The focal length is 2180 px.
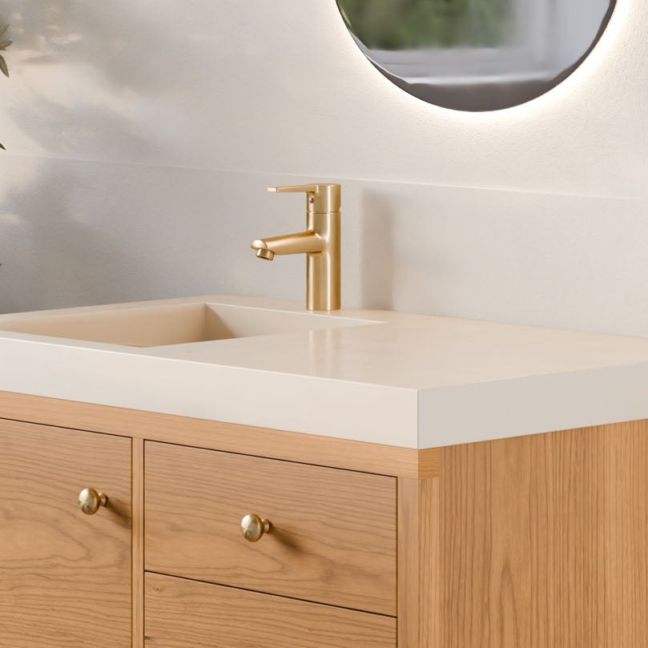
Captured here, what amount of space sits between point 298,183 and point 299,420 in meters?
0.76

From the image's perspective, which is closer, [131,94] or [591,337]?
[591,337]

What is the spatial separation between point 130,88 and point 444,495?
1181 mm

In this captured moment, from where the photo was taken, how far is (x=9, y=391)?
248cm

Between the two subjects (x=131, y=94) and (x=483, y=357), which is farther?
(x=131, y=94)

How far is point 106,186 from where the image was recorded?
10.3 feet

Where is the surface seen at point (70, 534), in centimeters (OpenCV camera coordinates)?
(-28, 23, 242)

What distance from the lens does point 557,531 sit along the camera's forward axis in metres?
2.20

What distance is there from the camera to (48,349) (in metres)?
2.43

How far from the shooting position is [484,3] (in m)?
2.63

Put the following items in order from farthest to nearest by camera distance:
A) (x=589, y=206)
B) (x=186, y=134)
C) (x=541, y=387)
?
(x=186, y=134), (x=589, y=206), (x=541, y=387)

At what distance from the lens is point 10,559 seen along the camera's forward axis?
248 cm

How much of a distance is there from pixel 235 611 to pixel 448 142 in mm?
730

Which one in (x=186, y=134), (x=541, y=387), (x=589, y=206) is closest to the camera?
(x=541, y=387)

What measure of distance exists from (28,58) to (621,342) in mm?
1150

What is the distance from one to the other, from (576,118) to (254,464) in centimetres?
63

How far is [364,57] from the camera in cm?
279

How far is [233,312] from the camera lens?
2824mm

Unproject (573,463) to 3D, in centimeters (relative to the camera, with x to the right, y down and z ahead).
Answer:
(25, 14, 221)

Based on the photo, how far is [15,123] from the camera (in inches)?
128

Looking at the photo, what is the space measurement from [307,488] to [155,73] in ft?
3.43

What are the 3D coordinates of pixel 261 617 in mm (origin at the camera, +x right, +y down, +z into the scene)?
(-64, 301, 2226)

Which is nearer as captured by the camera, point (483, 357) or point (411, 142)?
point (483, 357)
